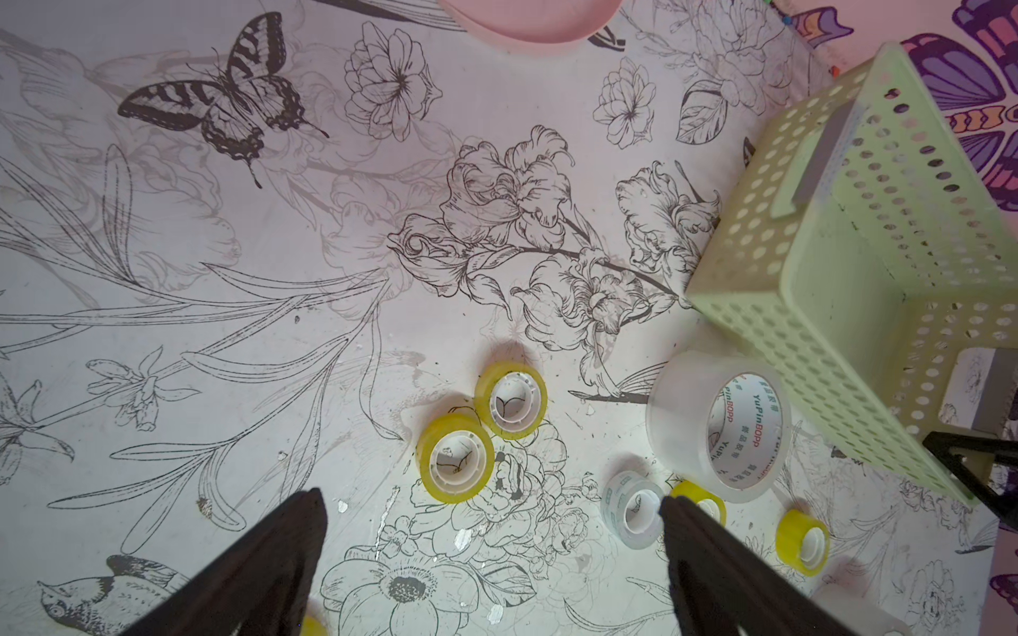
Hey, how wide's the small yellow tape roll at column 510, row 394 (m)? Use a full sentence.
To fit around the small yellow tape roll at column 510, row 394, the fingers should spread 0.049 meters.
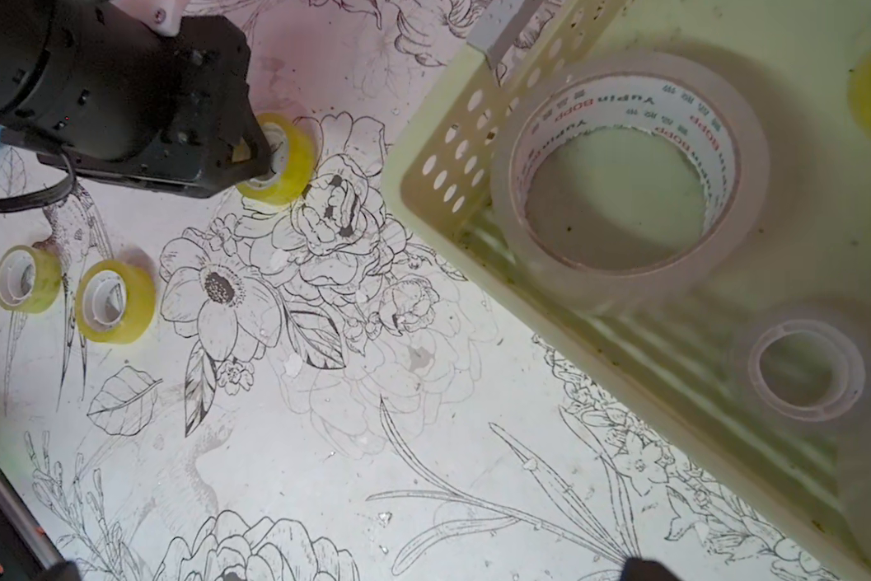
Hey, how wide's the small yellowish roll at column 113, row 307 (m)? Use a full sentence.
To fit around the small yellowish roll at column 113, row 307, the fingers should spread 0.052 meters.
